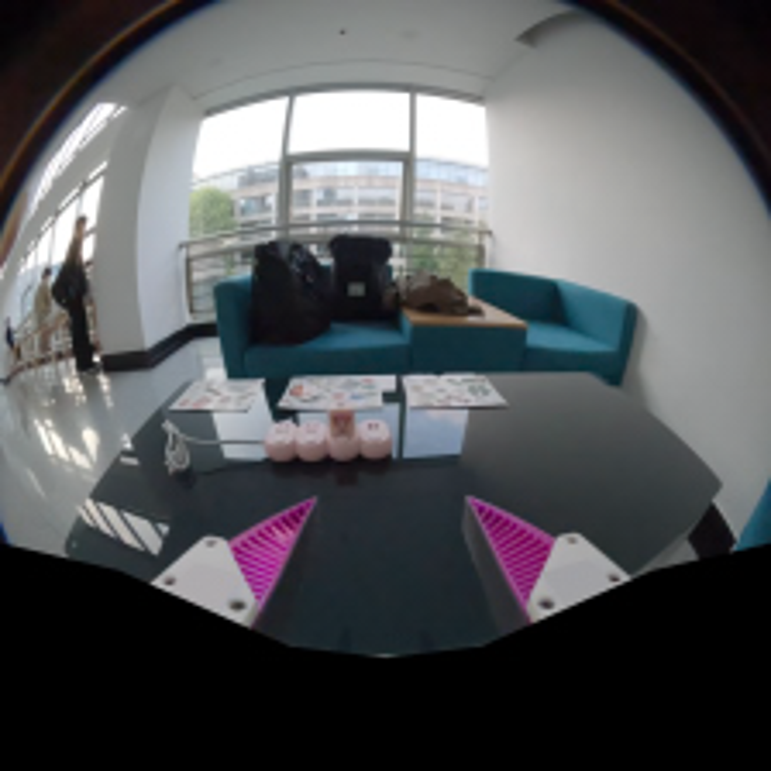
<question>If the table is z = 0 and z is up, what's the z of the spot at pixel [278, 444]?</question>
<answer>3.1 centimeters</answer>
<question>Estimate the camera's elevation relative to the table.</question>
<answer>29.5 centimeters</answer>
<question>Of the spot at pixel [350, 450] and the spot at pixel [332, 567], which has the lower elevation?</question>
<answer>the spot at pixel [332, 567]</answer>
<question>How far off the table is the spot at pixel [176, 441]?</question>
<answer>2.8 centimeters</answer>
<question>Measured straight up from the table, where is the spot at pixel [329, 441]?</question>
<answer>3.1 centimeters</answer>
